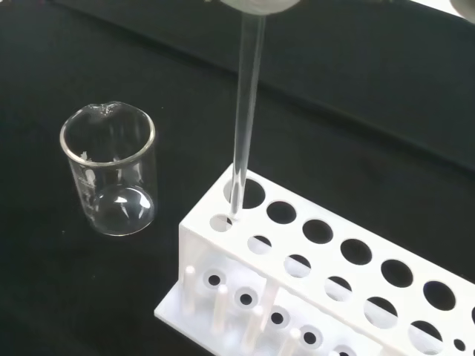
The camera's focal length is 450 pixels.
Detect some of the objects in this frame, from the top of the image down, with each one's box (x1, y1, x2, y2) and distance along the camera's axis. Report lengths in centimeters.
- glass beaker: [60, 102, 157, 236]; 38.3 cm
- white test tube rack: [155, 167, 475, 356]; 29.2 cm

